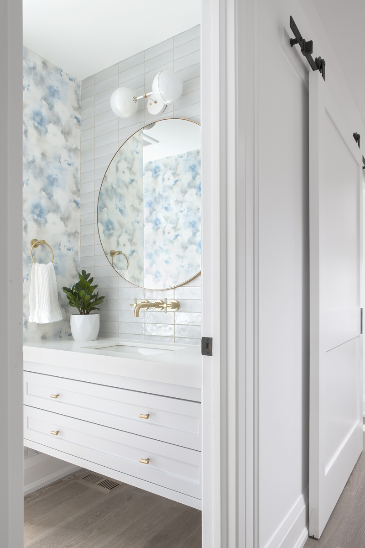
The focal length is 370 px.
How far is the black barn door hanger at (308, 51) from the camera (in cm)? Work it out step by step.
Edge pixels: (290, 16), (324, 80)
Real span ≈ 29.5 cm
Span in pixels = √((324 - 290)² + (80 - 16)²) = 72 px
Depth = focal length × real span / span in pixels = 370 × 29.5 / 72 = 151.6 cm
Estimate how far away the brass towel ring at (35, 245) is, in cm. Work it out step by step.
Edge pixels: (34, 238), (34, 264)
Real span ≈ 15.6 cm
Span in pixels = 264 - 238 = 26 px
Depth = focal length × real span / span in pixels = 370 × 15.6 / 26 = 222.0 cm
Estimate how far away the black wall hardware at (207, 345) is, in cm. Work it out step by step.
Edge pixels: (206, 337), (206, 355)
Real span ≈ 5.5 cm
Span in pixels = 355 - 337 = 18 px
Depth = focal length × real span / span in pixels = 370 × 5.5 / 18 = 113.1 cm
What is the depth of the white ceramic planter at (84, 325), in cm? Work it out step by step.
Edge pixels: (70, 326), (99, 326)
Real span ≈ 17.5 cm
Span in pixels = 99 - 70 = 29 px
Depth = focal length × real span / span in pixels = 370 × 17.5 / 29 = 223.3 cm
